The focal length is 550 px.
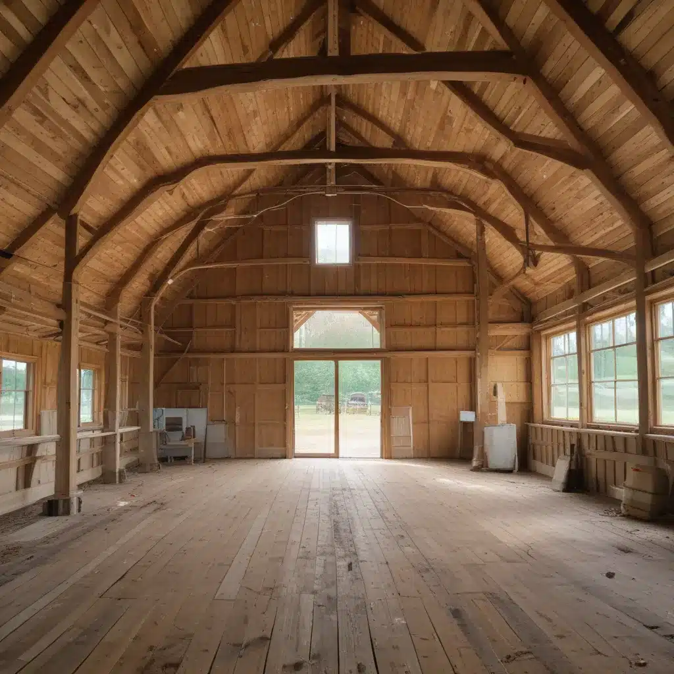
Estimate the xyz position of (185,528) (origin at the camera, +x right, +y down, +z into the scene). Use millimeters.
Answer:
(-1683, 2138, 6164)

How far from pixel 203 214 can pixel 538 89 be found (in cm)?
685

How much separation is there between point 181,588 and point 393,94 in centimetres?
815

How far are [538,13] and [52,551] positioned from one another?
732 centimetres

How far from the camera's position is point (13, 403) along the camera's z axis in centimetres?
835

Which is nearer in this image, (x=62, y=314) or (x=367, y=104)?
(x=62, y=314)

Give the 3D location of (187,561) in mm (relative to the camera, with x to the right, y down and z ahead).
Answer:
(-1322, 1993, 4906)

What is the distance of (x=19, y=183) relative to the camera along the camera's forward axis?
21.1 ft

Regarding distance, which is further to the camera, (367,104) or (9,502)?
(367,104)

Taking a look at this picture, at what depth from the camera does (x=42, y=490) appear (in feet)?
28.2

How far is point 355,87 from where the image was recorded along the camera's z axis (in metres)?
10.1

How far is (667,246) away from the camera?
705 centimetres

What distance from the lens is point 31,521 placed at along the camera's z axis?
21.7 ft

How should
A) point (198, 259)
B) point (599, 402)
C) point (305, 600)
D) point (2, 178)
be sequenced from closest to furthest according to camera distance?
point (305, 600)
point (2, 178)
point (599, 402)
point (198, 259)

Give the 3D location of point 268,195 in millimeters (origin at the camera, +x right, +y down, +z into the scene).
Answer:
(-1616, -3333, 13000)

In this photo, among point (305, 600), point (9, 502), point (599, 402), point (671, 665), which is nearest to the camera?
point (671, 665)

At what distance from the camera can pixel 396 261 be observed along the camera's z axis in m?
13.1

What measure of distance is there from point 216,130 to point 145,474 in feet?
21.4

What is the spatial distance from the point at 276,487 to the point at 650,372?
18.9ft

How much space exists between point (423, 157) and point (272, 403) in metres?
7.13

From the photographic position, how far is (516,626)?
347 centimetres

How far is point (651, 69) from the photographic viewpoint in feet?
17.8
